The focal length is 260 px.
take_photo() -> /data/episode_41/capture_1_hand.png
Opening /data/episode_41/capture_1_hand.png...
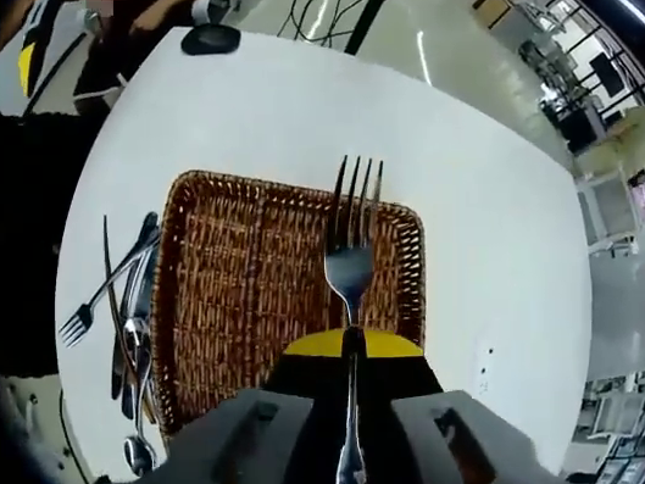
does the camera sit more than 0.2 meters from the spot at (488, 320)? yep
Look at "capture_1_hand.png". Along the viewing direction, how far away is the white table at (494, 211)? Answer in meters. 0.371 meters
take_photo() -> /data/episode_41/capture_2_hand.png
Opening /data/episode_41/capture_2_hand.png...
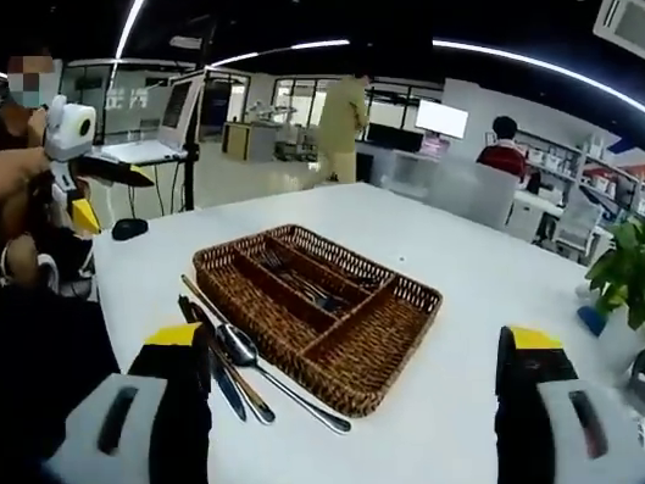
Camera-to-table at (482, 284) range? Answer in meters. 0.523 meters
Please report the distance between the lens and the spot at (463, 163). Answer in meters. 1.064 meters
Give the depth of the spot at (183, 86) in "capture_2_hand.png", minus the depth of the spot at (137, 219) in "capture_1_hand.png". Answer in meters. 0.408 meters
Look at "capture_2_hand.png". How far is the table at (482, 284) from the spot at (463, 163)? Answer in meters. 0.785 meters
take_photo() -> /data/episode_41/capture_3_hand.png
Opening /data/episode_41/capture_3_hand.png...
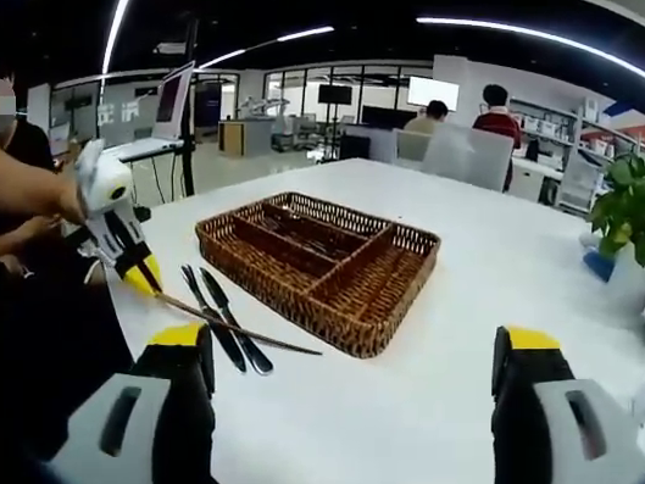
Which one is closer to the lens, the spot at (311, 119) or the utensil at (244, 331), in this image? the utensil at (244, 331)
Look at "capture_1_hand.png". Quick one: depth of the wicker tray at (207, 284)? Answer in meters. 0.237 meters
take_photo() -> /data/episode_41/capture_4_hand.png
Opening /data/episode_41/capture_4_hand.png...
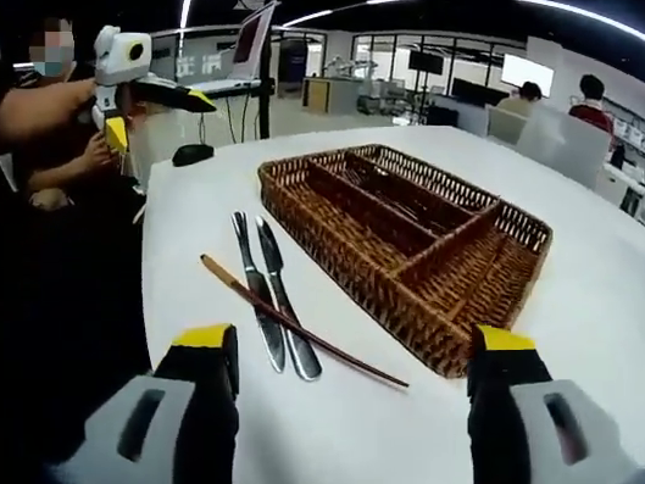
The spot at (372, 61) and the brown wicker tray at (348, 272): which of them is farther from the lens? the spot at (372, 61)
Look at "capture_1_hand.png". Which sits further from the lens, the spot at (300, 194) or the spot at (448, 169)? the spot at (448, 169)
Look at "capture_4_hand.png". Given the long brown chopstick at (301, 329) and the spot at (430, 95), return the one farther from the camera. the spot at (430, 95)
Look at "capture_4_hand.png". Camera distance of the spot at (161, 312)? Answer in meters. 0.204 meters
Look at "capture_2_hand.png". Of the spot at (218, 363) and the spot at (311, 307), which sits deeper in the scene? the spot at (311, 307)
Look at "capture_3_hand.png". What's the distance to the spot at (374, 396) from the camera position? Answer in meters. 0.216 meters
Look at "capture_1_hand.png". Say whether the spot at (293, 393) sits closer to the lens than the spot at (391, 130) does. yep
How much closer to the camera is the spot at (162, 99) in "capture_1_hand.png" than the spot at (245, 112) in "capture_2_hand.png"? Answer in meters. 5.029 meters
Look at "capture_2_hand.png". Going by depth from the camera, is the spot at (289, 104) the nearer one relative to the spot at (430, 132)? nope
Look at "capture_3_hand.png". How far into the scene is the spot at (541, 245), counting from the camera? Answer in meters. 0.480 meters
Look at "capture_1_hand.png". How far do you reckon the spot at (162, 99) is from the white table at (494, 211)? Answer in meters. 0.551 meters
